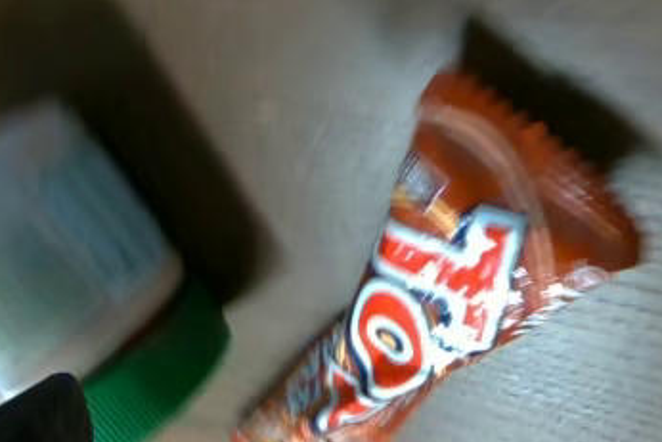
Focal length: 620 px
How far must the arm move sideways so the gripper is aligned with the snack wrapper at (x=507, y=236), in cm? right: 2.4 cm
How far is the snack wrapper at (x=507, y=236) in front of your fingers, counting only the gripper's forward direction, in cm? around 3.4 cm
